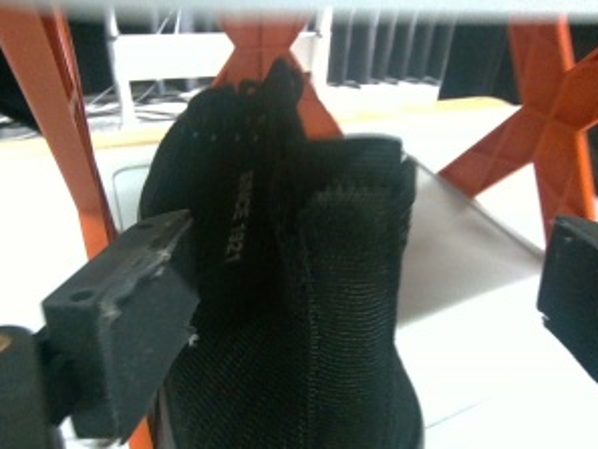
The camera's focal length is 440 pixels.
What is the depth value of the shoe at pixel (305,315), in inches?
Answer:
3.5in.
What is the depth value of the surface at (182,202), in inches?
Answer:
6.6in.
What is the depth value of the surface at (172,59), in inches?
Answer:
63.7in.
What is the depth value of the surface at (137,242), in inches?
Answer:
3.3in.
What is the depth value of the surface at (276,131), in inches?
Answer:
6.8in.
